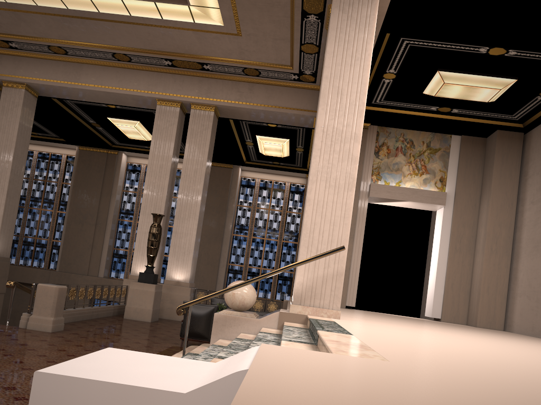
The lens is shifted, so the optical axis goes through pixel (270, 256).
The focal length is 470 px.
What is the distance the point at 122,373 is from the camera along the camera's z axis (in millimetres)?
2195

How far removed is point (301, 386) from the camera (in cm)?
170

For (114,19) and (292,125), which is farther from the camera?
(292,125)

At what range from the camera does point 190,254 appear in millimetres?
13453

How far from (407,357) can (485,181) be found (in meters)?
11.5

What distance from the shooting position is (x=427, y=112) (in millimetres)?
12477

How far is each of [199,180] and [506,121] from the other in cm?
854

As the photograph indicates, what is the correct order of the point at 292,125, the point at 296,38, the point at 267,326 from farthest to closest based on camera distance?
the point at 292,125 > the point at 296,38 > the point at 267,326

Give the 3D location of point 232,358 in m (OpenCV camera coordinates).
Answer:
(-0.22, 0.58, 2.65)

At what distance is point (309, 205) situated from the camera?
691 cm

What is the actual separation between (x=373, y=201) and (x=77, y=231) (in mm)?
13349

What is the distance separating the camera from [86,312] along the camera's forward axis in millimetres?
10446

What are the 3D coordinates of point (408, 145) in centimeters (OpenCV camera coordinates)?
(400, -319, 1347)

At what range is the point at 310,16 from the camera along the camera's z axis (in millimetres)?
10086

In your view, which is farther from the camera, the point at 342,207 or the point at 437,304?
the point at 437,304

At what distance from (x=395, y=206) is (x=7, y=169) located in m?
15.1

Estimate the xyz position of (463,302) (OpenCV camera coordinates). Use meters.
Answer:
(5.39, 1.32, 13.03)

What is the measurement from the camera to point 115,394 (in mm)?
1992

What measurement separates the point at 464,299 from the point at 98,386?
41.6 feet

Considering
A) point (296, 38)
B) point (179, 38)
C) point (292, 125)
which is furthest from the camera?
point (292, 125)

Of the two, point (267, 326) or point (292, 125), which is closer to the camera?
point (267, 326)

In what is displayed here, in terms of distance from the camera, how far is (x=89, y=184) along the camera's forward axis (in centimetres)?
2062

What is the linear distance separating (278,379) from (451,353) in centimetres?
258
